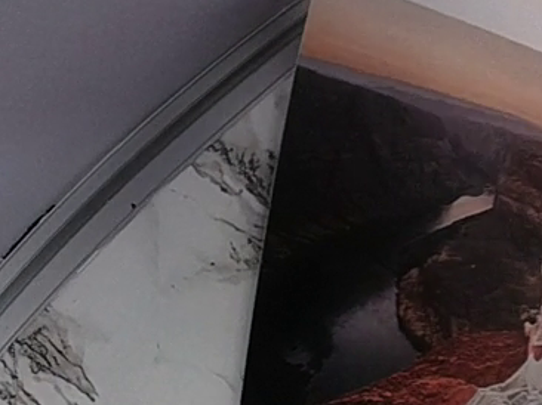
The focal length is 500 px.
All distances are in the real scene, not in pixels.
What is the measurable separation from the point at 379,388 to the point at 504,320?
0.231ft

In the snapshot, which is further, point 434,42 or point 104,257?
point 434,42

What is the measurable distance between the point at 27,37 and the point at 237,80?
0.116 metres

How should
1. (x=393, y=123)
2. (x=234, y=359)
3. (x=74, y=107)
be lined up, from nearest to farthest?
(x=74, y=107)
(x=234, y=359)
(x=393, y=123)

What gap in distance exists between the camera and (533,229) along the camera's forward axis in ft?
0.750

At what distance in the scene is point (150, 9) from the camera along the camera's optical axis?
17.7 cm

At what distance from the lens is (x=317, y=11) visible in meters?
0.234

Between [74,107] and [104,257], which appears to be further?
[104,257]

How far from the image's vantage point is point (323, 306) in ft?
0.690

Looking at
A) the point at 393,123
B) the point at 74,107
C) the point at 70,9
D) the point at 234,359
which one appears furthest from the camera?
the point at 393,123

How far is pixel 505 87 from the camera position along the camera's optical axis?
249 mm

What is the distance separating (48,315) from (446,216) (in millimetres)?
187

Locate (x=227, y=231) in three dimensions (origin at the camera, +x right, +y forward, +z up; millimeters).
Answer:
(-19, 217, -12)

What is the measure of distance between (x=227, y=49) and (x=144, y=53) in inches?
2.38

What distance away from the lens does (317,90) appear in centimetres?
23.1

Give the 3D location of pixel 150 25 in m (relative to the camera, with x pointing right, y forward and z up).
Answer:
(-0.048, 0.185, 0.069)

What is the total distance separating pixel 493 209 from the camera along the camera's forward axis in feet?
0.751

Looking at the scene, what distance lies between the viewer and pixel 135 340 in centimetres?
20.2

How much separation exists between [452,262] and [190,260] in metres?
0.119

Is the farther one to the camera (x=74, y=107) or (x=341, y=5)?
(x=341, y=5)

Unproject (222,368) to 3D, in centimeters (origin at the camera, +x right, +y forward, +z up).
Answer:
(-2.1, 20.3, -7.0)

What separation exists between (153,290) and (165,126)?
74 millimetres

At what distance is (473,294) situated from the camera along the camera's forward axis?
217 millimetres
